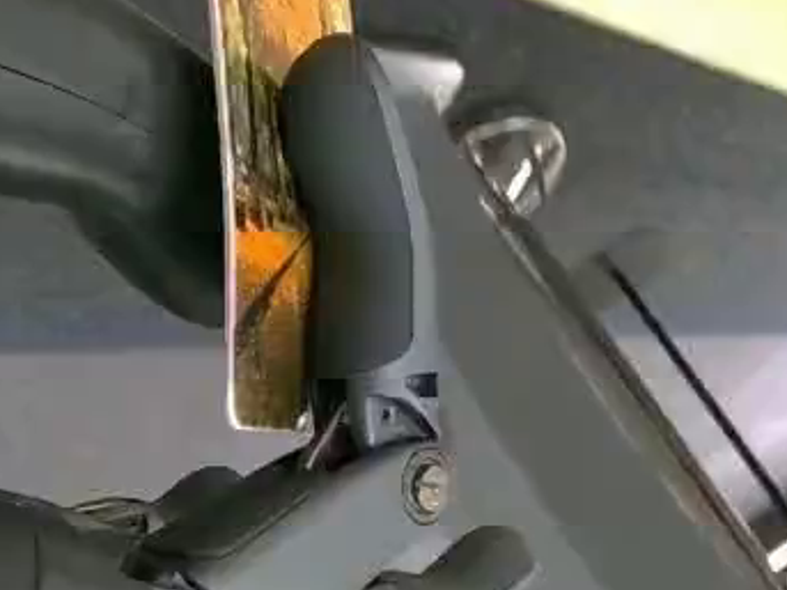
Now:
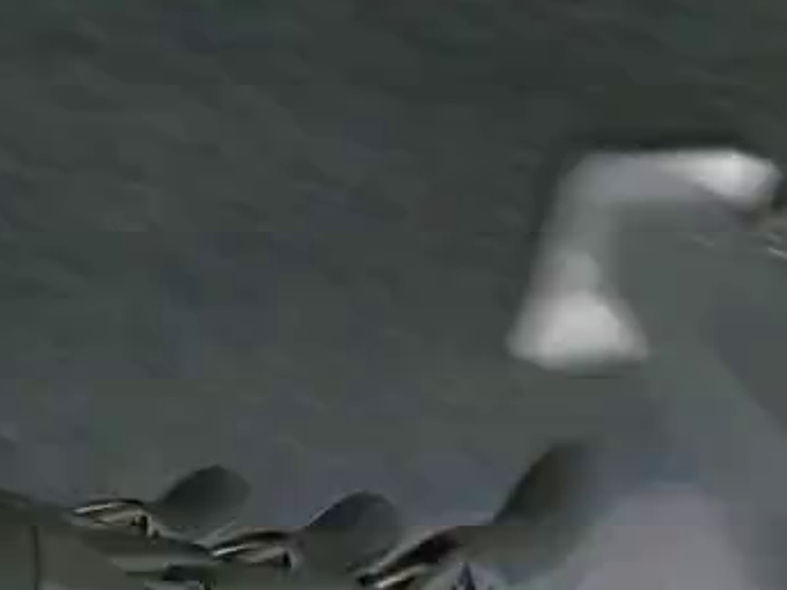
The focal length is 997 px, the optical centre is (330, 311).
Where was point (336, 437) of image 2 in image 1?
[30, 259]
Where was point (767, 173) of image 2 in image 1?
[470, 82]
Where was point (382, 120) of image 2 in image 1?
out of view
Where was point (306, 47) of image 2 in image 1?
out of view
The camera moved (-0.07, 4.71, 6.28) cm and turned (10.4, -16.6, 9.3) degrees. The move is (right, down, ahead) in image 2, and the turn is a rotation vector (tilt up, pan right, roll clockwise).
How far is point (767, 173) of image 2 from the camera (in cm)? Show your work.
In image 1: (470, 82)
Lens distortion: small
With the camera's turn undone = (470, 82) rotated by (-10.4, 16.6, -9.3) degrees = (749, 211)
Disparity in y = 211 - 173 = 38 px
Pixels from centre = 211 - 311 = -100 px
Depth = (focal length × move down - pixels from centre × move ahead) / disparity = (997 × 4.71 - (-100) × 6.28) / 38 = (4695.87 - (-628)) / 38 = 5323.87 / 38 = 140.1 cm
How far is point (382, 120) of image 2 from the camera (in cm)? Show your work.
In image 1: out of view, so can't triangulate
Estimated depth ≈ 113.9 cm
